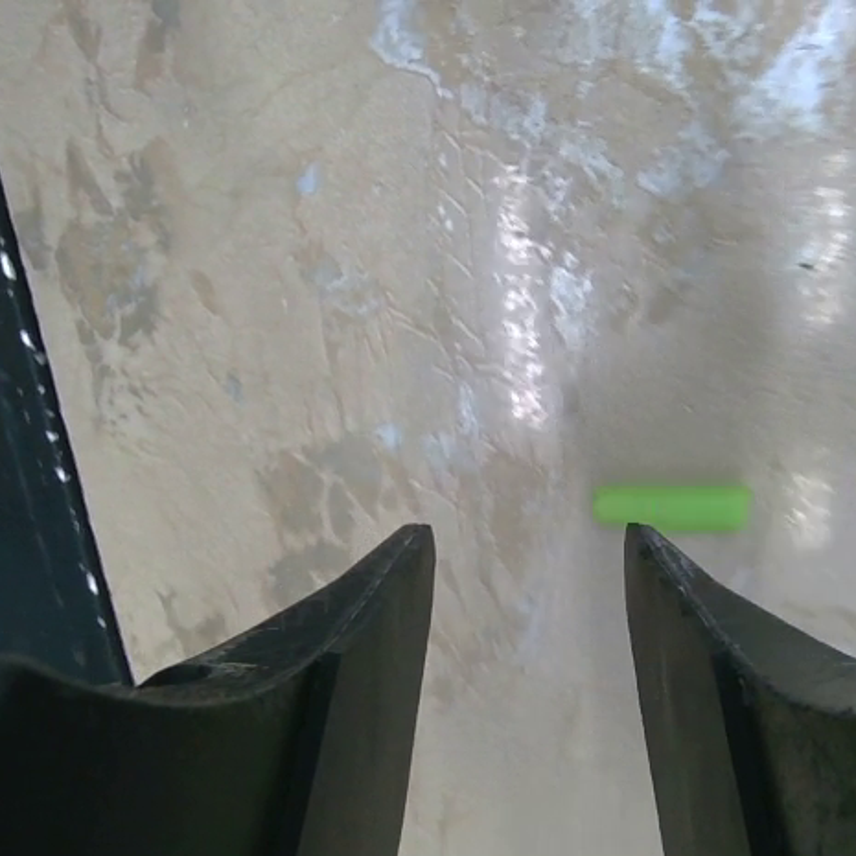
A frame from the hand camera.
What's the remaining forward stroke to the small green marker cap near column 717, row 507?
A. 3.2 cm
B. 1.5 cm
A.

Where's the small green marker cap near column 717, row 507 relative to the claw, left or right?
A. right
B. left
A.

